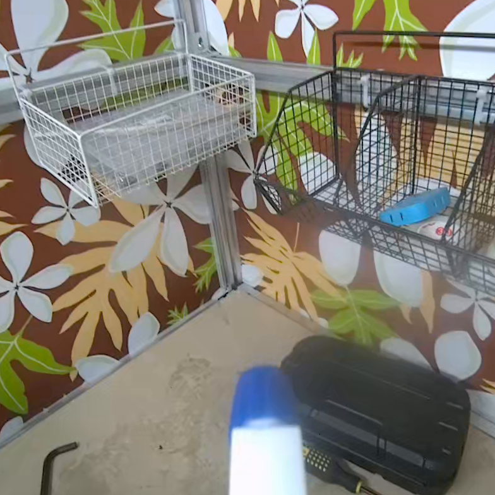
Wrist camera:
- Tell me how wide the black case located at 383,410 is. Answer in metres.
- 0.143 m
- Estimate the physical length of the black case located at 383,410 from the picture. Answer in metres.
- 0.244 m
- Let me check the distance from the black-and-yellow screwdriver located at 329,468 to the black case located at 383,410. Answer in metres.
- 0.094 m
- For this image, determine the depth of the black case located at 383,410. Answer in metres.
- 0.527 m
